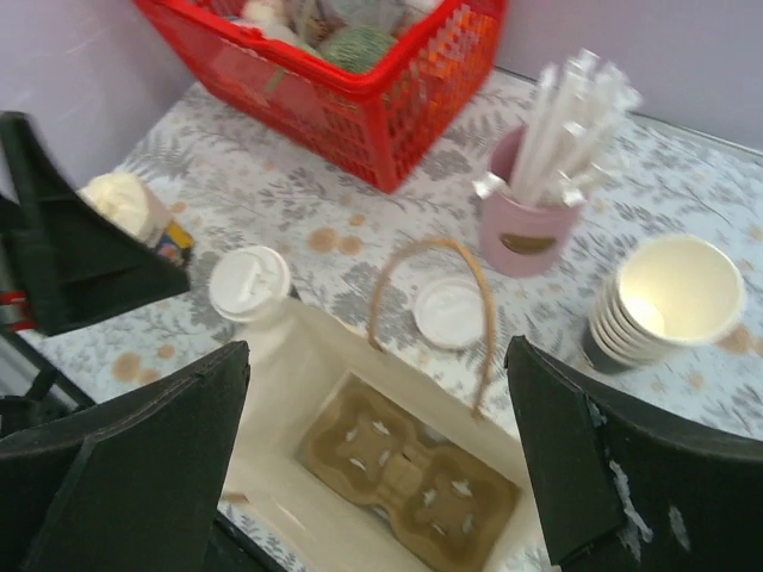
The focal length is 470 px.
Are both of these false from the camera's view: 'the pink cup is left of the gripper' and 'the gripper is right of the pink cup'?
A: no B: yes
B
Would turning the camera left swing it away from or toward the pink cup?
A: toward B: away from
B
